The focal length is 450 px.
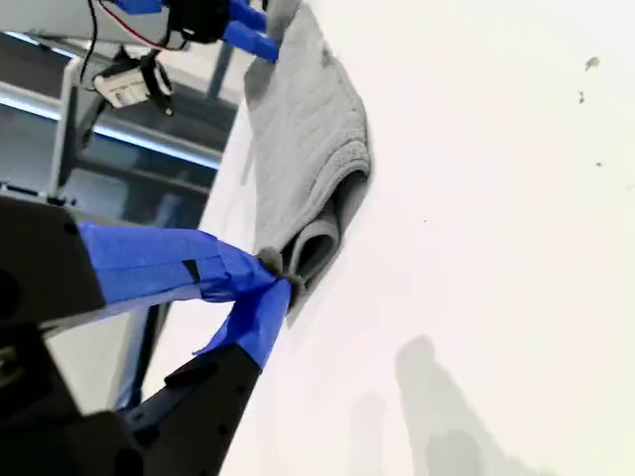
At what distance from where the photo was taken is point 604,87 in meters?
0.126

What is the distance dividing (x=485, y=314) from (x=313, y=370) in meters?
0.111

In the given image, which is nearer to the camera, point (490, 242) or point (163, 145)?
point (490, 242)

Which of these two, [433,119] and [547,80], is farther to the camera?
[433,119]

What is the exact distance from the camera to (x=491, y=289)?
5.58 inches

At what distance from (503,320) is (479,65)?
0.102 metres

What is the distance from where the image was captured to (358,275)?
21.4cm

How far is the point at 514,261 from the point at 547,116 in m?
0.047

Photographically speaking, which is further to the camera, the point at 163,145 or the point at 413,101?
the point at 163,145

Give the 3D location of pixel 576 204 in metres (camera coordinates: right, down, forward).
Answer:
(0.070, -0.009, 0.124)

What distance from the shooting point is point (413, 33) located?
23.4 centimetres

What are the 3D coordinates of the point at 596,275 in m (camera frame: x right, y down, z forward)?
(0.070, 0.010, 0.114)

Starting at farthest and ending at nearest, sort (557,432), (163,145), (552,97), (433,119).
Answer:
(163,145) > (433,119) > (552,97) > (557,432)

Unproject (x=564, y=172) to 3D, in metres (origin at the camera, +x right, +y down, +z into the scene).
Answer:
(0.070, -0.019, 0.130)

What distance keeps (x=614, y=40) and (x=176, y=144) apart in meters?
1.620

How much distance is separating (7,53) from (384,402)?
168.5cm

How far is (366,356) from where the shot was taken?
19.0cm

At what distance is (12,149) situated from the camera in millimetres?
1381

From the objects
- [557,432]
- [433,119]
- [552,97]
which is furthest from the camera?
[433,119]

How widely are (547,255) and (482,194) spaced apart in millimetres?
36

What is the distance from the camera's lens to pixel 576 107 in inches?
5.21

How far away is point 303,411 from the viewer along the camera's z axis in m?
0.224

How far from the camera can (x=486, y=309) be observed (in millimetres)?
141
